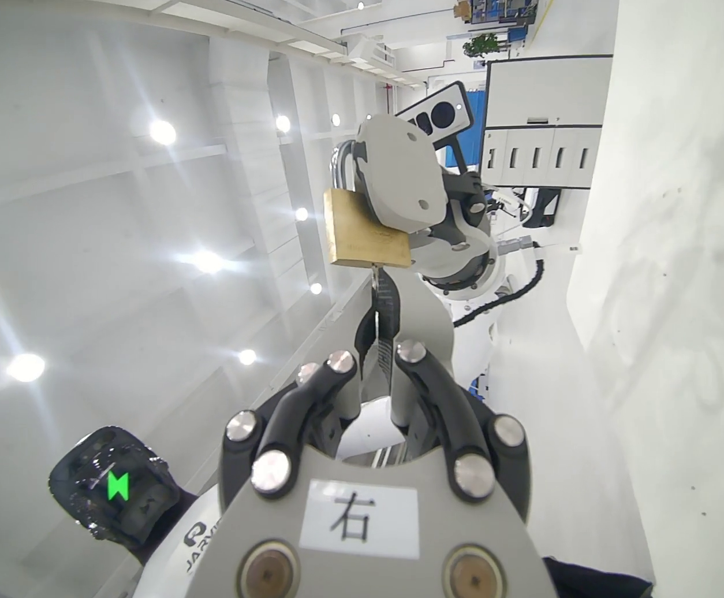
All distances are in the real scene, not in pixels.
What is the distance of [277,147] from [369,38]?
8.683ft

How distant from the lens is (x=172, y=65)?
298.1 centimetres

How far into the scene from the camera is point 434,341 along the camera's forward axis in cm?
9.9

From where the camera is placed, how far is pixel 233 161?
372.4 cm

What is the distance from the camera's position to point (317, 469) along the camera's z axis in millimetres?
62

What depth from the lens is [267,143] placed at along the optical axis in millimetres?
3969

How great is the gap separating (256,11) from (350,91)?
235.9 centimetres

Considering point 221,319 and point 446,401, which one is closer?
point 446,401

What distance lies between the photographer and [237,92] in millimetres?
3507

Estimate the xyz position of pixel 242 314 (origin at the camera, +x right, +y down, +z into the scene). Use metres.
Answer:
(-1.836, 0.233, 4.234)

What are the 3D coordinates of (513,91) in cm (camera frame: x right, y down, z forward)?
(77.0, -104.8, 131.1)

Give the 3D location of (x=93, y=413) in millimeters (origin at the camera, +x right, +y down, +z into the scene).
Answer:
(-3011, 1293, 2908)

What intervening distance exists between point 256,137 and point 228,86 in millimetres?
684

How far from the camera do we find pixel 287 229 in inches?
177.42

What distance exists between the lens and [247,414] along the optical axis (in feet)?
0.25

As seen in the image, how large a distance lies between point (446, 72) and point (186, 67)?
5029mm

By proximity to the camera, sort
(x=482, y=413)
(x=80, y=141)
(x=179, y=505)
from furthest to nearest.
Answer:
(x=80, y=141)
(x=179, y=505)
(x=482, y=413)

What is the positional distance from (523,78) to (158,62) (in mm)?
3934

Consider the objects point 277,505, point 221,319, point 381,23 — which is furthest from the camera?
point 381,23

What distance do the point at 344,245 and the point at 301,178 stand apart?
4984 millimetres

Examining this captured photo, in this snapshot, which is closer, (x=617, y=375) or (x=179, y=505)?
(x=617, y=375)

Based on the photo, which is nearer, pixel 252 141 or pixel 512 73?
pixel 512 73

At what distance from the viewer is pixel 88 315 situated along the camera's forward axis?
275.3 cm
